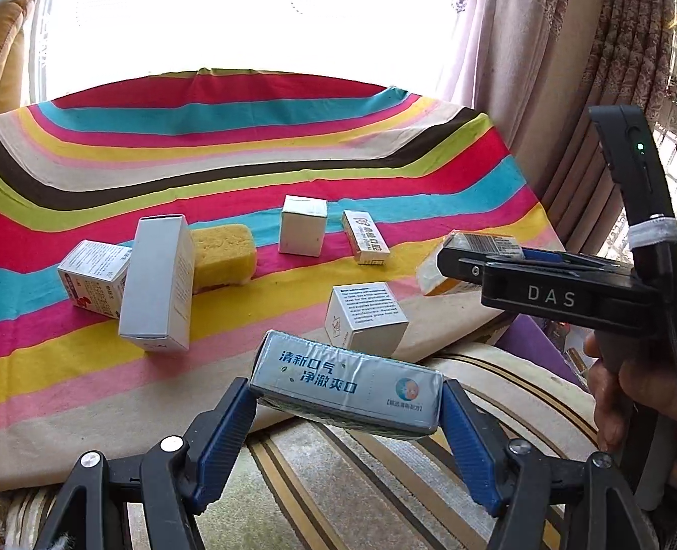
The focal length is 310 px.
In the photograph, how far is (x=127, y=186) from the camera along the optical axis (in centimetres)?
34.7

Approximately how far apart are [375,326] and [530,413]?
0.12 metres

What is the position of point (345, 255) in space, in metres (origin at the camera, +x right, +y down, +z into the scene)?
(0.007, -0.019, 0.303)

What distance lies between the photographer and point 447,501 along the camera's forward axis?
10.9 centimetres

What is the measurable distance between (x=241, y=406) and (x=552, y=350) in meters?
0.29

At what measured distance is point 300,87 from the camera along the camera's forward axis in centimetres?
59.7

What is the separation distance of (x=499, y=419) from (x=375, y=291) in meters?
0.12

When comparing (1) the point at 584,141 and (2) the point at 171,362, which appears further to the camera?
(1) the point at 584,141

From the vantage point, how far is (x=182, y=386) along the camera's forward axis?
0.17 m

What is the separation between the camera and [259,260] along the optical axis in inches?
10.73

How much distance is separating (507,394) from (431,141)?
52.7 centimetres

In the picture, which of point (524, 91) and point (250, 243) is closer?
point (250, 243)

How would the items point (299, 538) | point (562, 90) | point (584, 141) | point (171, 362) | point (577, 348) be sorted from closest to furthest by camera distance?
point (299, 538), point (171, 362), point (577, 348), point (562, 90), point (584, 141)

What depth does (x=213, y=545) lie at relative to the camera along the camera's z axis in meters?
0.09

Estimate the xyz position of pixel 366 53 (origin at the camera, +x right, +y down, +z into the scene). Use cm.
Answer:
(6.6, -55.5, 62.4)

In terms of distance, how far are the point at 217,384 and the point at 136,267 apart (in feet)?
0.29

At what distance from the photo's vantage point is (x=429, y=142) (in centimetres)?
56.2

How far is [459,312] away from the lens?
270mm

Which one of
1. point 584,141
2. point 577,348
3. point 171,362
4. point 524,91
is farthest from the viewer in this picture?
point 584,141

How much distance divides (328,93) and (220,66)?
0.26 metres

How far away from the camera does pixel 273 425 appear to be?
178mm

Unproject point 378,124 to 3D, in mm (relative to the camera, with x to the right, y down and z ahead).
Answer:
(88, -344, 643)

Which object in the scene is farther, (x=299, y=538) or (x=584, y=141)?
(x=584, y=141)
